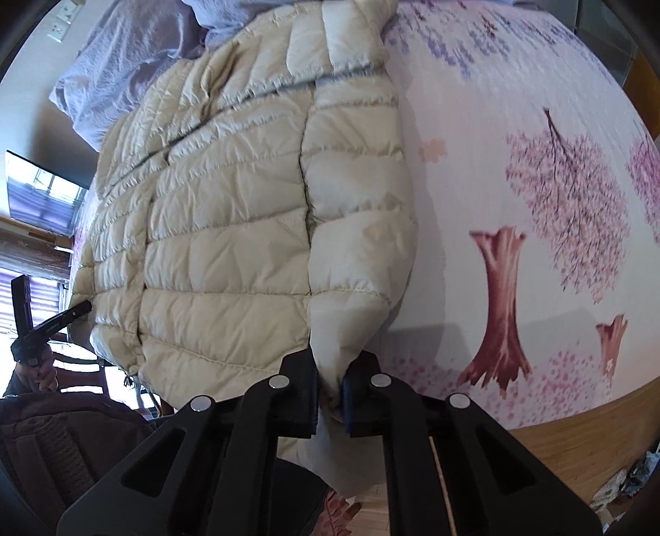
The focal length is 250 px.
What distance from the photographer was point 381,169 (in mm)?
139

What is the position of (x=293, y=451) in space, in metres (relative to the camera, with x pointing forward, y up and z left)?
(0.123, -0.111, 0.021)

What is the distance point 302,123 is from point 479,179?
0.436 ft

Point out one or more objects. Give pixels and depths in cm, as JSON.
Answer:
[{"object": "jacket", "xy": [231, 231], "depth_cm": 16.6}]

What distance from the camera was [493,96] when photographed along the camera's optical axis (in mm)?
144

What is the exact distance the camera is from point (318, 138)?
0.154 meters

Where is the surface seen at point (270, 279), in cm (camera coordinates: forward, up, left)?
(15.0, -0.7, 3.5)

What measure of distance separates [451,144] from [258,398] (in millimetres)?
189

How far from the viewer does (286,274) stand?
149 millimetres

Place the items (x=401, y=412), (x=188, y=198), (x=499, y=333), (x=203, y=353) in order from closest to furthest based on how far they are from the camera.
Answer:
(x=401, y=412) → (x=499, y=333) → (x=203, y=353) → (x=188, y=198)

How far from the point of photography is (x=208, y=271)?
16.3 centimetres

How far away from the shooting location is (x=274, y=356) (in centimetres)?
13.8

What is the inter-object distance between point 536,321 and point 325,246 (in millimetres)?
139

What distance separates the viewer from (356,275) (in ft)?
0.411

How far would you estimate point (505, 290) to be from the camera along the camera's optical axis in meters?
0.125

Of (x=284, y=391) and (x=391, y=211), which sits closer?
(x=284, y=391)

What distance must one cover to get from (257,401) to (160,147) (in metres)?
0.331

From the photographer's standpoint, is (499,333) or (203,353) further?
(203,353)
